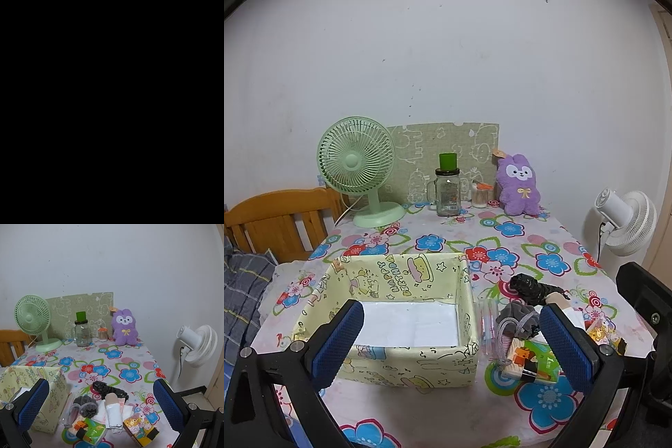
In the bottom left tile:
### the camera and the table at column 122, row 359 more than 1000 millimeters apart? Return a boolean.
false

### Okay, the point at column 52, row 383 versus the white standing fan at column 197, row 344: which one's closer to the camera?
the point at column 52, row 383

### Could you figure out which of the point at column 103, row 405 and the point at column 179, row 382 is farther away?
the point at column 179, row 382

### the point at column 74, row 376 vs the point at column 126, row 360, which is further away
the point at column 126, row 360

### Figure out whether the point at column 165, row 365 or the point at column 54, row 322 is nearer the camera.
the point at column 54, row 322

